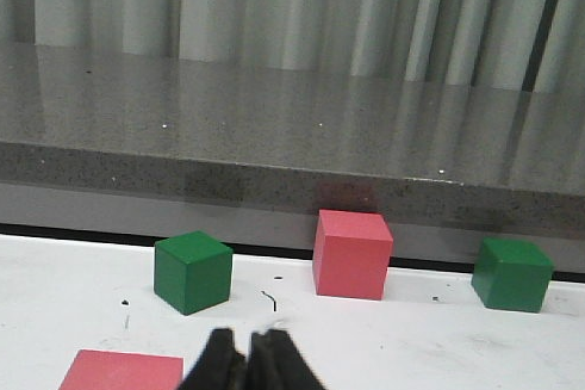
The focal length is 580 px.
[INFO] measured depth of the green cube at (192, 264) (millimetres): 462
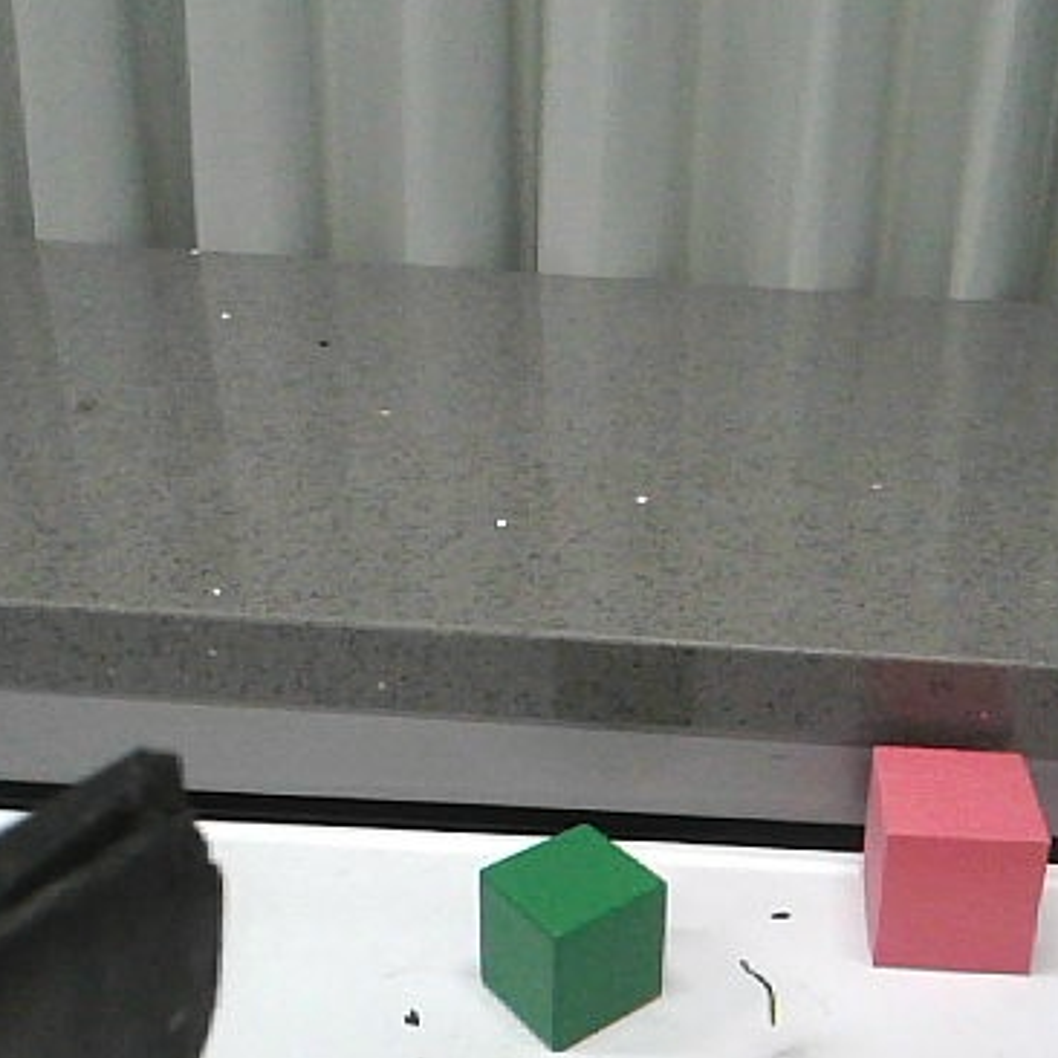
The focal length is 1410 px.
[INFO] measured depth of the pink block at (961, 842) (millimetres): 510
